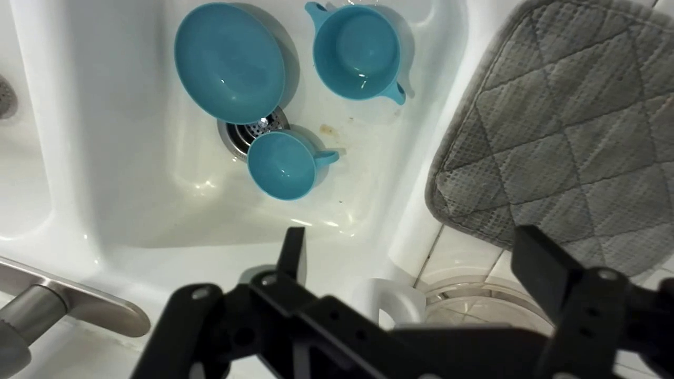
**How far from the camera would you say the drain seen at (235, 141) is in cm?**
56.5 cm

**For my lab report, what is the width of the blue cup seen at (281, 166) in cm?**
10.3 cm

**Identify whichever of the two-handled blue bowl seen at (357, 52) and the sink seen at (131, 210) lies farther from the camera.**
The sink

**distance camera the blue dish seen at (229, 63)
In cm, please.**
49.6 cm

